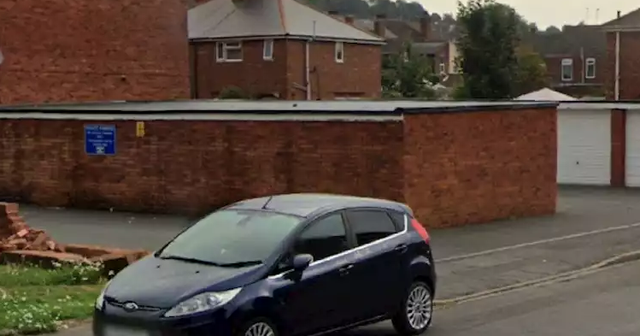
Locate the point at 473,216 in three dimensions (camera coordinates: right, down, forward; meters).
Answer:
(3.16, 1.00, 23.61)

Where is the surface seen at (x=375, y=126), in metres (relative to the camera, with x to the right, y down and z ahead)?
(1.07, -0.79, 22.14)

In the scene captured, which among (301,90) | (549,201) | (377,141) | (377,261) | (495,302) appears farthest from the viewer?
(301,90)

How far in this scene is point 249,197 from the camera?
2417cm

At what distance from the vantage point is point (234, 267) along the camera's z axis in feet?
34.9

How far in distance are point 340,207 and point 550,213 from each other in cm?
1511

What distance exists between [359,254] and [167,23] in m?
26.8

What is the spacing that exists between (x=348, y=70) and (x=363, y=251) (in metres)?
47.4

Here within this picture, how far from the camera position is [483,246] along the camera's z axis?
20125mm

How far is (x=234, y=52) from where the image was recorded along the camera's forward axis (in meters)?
56.3

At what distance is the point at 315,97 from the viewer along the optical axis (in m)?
57.1

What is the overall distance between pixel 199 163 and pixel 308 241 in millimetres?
14194

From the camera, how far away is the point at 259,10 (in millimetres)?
57427

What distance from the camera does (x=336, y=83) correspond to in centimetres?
5814

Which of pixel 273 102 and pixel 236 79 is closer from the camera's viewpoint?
pixel 273 102

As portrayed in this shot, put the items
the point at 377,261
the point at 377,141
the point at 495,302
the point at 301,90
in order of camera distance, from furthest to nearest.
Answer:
the point at 301,90 > the point at 377,141 > the point at 495,302 > the point at 377,261

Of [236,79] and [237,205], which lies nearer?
[237,205]

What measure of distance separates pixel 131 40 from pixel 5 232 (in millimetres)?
16983

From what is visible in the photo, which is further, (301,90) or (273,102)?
(301,90)

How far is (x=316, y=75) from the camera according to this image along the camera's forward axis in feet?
186

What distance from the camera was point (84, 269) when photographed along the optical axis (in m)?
15.1

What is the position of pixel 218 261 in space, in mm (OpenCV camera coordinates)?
(-958, 878, 10841)

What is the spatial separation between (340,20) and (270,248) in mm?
52874
